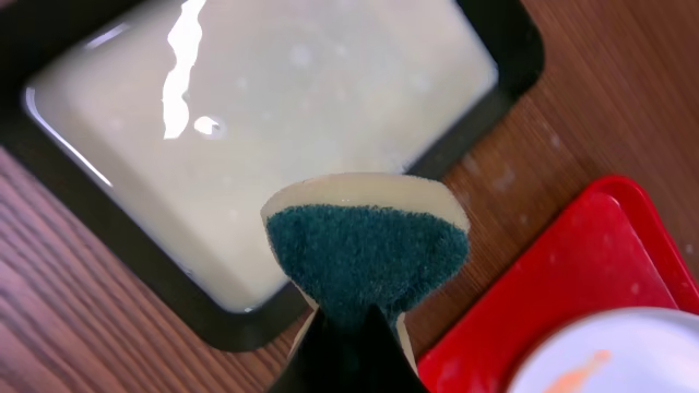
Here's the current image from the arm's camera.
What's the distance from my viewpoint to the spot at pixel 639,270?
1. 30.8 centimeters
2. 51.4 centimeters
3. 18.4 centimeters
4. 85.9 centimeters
1.
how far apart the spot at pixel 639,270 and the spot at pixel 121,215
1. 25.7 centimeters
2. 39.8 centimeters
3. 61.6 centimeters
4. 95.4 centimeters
2.
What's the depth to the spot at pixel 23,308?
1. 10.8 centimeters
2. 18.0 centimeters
2.
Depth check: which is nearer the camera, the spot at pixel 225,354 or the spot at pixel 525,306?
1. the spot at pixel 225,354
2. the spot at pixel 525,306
1.
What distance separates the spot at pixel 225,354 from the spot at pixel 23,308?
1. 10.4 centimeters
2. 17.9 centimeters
1.
